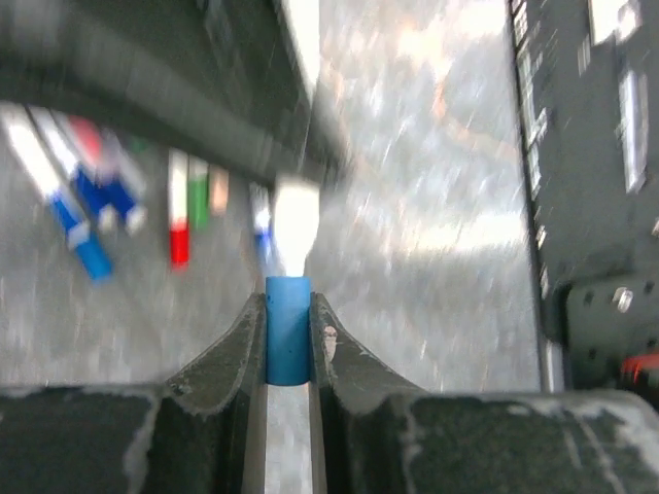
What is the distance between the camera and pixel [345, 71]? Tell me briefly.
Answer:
Approximately 28.4 cm.
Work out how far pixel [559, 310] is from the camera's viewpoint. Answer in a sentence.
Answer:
I'd estimate 31.9 cm.
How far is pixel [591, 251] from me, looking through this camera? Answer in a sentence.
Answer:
I'd estimate 31.3 cm.
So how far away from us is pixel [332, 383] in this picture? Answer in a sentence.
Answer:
It's roughly 7.8 cm from the lens.
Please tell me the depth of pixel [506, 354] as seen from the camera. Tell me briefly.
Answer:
Maybe 32.4 cm.
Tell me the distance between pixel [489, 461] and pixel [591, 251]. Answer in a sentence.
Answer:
My estimate is 32.5 cm.
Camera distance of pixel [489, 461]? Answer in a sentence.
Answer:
It's roughly 3.3 cm from the lens.
